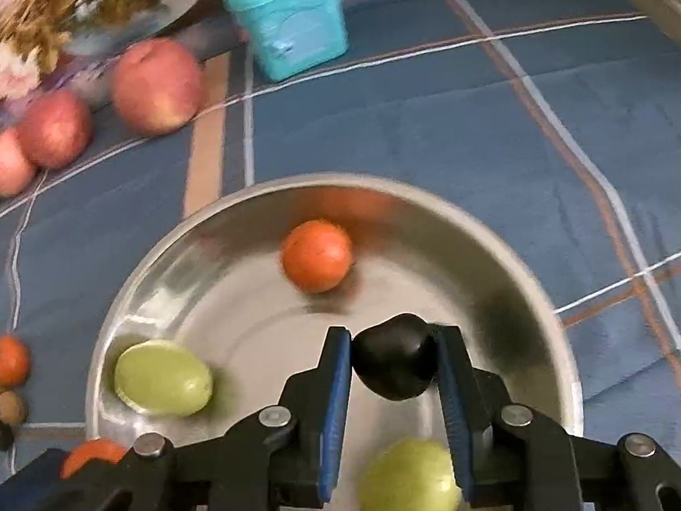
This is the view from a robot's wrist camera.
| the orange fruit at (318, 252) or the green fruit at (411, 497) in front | the green fruit |
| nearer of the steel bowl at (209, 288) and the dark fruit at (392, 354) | the dark fruit |
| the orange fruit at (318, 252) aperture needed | 3.6 cm |
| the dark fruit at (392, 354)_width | 2.5 cm |
